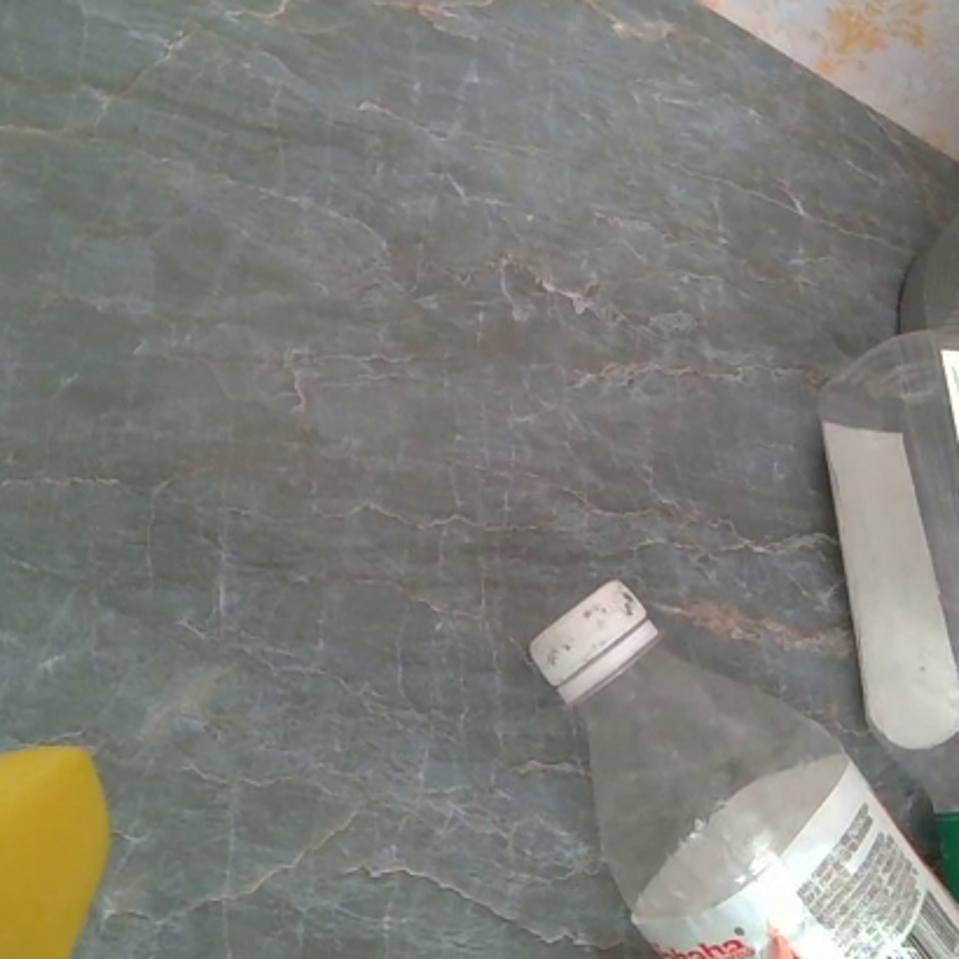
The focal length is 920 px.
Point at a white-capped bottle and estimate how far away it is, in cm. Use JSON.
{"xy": [763, 871], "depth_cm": 20.4}
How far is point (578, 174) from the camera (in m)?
0.370
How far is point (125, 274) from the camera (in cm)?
27.7
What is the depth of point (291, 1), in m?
0.353
